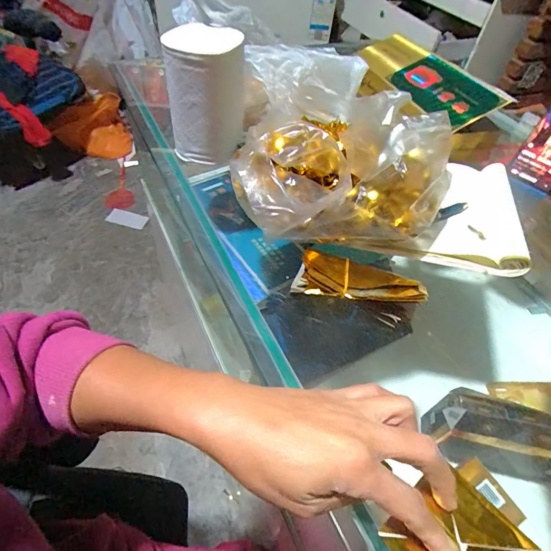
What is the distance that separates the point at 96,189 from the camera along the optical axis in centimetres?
155.7

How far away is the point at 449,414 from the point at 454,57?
4.579ft

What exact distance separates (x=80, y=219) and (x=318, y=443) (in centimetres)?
153.7

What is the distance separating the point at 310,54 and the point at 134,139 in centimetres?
157.2

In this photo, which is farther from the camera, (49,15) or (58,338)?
(49,15)

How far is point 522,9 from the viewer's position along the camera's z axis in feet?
4.04

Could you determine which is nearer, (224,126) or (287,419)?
(287,419)

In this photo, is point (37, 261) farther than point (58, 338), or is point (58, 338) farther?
point (37, 261)

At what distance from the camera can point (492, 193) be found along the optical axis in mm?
441

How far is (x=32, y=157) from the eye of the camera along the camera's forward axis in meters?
1.57

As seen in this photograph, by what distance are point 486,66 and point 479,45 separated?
0.444ft

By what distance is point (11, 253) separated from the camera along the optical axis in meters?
1.36

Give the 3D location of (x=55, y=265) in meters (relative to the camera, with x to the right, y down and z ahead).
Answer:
(-0.793, -0.037, 1.314)

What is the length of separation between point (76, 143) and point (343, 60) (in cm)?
146.9

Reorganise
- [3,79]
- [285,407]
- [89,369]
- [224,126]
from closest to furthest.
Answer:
1. [285,407]
2. [89,369]
3. [224,126]
4. [3,79]

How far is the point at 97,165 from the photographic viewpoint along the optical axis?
1.77 meters

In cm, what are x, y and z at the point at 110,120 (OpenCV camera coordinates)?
(-79.6, -75.0, 176.7)

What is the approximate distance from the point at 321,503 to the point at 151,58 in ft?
6.76

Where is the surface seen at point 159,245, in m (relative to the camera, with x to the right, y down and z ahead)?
(-0.446, -0.117, 1.408)

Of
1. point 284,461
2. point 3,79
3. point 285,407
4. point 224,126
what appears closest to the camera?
point 284,461

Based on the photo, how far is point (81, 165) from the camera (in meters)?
1.69

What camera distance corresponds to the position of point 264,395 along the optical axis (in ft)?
0.77

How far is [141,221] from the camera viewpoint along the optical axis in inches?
59.68
